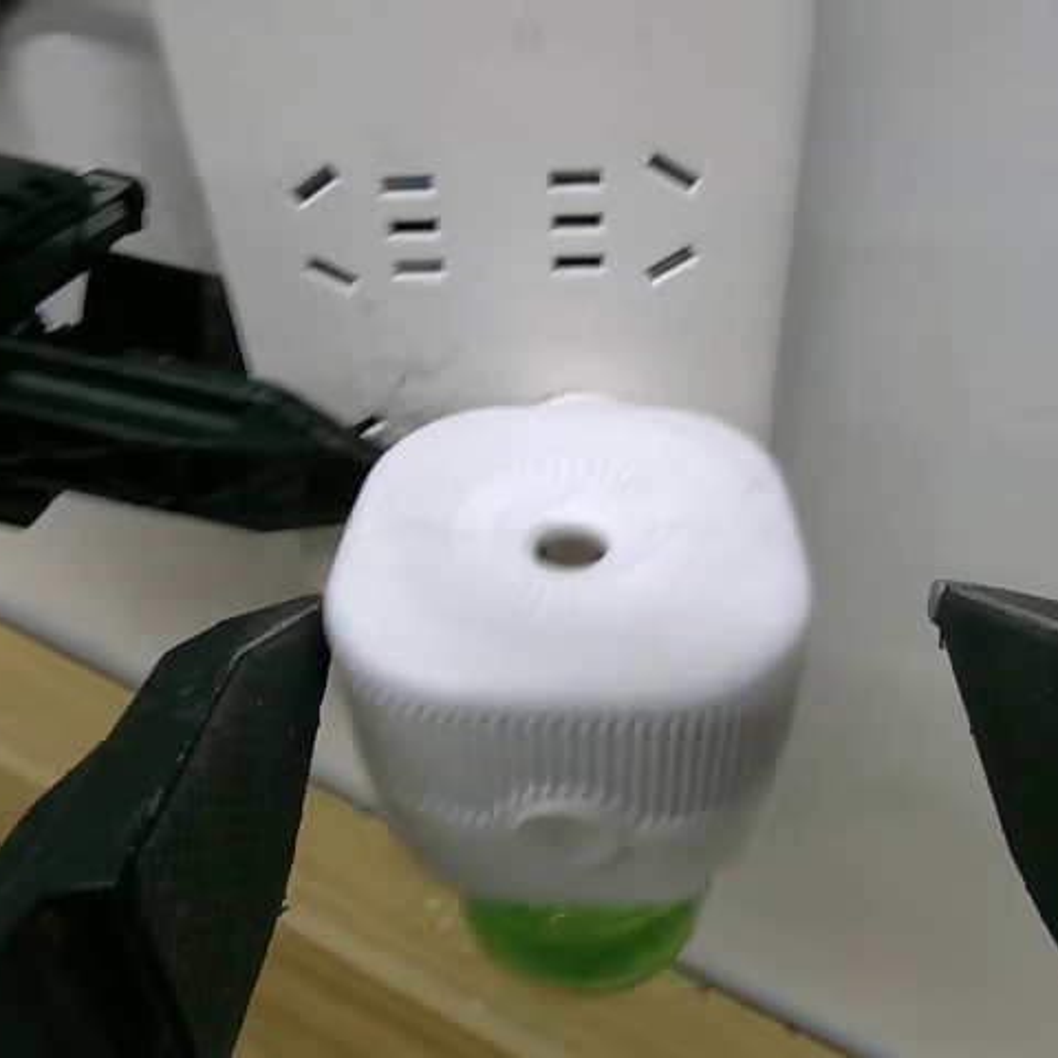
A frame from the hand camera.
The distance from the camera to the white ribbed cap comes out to 3.7 in.
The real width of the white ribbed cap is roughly 1.9 in.
